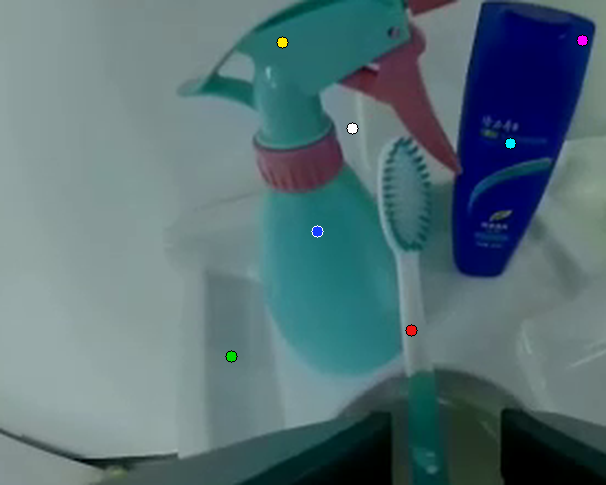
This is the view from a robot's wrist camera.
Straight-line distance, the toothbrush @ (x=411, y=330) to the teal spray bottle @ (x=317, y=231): 55 mm.
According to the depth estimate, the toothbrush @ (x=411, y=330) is 99 mm from the camera.
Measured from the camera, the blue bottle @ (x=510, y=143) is 133 mm away.
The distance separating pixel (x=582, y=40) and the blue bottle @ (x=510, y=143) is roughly 59 mm.
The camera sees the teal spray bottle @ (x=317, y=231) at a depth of 134 mm.
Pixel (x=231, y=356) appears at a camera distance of 213 mm.
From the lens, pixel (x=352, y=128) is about 220 mm away.
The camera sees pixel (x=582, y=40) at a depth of 92 mm.
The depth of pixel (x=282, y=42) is 90 mm.
